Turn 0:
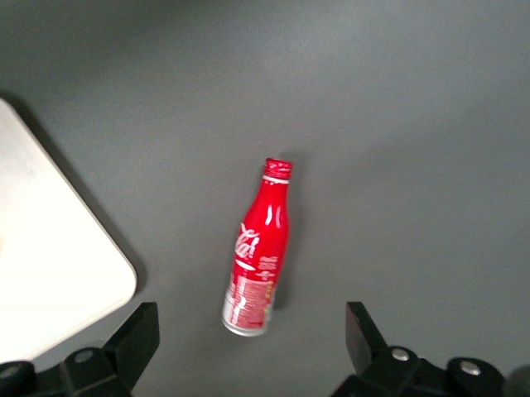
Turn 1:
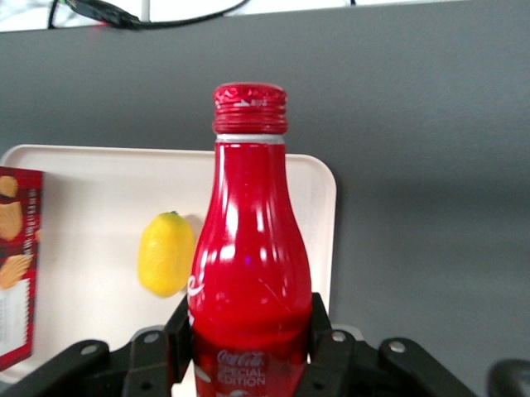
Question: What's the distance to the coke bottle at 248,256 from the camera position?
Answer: approximately 0.107 m

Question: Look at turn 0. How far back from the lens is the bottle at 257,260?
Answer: approximately 0.301 m

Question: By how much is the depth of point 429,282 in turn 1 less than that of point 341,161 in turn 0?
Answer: 0.046 m

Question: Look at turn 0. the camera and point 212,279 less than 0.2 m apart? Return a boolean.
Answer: false

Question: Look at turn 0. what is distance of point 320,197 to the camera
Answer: approximately 0.354 m

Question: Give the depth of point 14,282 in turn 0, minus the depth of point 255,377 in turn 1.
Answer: 0.247 m

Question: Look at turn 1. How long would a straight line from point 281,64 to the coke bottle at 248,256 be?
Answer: approximately 0.272 m

